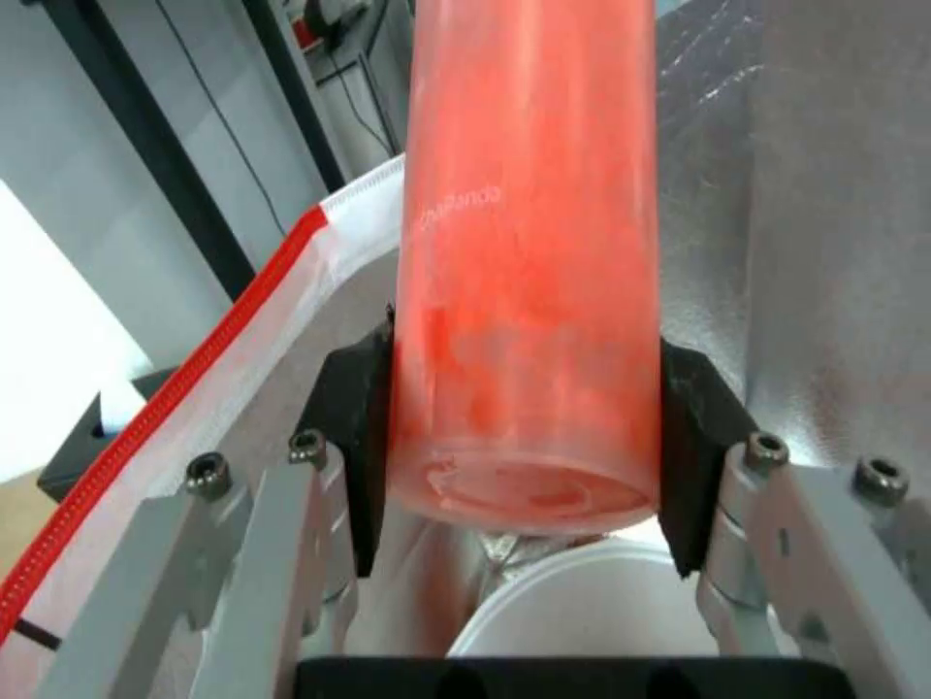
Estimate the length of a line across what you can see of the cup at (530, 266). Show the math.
True size ~ 5.6 cm
Opposite edges: (400, 266), (657, 266)
Apparent size = 657 - 400 = 257 px
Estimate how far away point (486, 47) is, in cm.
9.9
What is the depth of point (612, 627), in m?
0.28
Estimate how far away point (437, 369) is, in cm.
9.2
